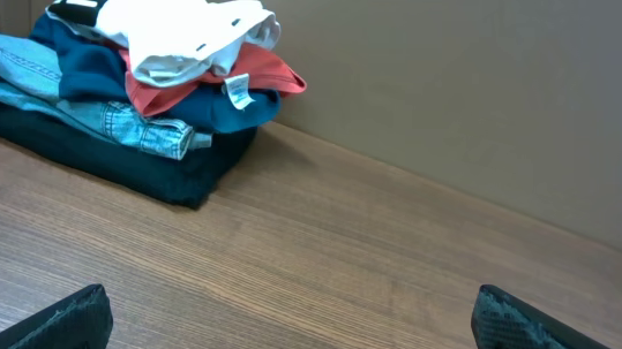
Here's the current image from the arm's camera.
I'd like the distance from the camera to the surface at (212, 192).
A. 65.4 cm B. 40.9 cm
B
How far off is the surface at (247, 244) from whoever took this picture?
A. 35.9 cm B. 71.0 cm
A
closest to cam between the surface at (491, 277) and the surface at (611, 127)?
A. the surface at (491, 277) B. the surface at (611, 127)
A
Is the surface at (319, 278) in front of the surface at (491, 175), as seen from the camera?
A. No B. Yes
B
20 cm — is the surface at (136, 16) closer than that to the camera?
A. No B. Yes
A
